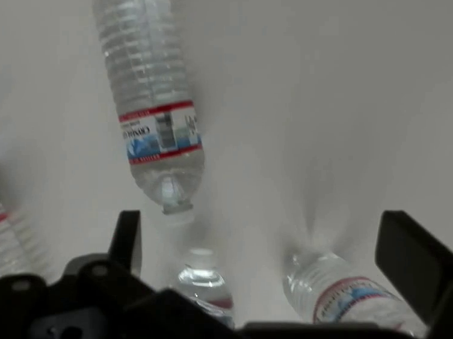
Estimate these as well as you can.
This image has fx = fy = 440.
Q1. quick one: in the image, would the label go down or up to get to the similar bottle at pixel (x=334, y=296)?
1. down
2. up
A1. 1

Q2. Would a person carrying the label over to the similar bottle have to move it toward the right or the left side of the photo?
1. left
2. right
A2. 2

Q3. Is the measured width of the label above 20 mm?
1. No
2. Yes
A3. 2

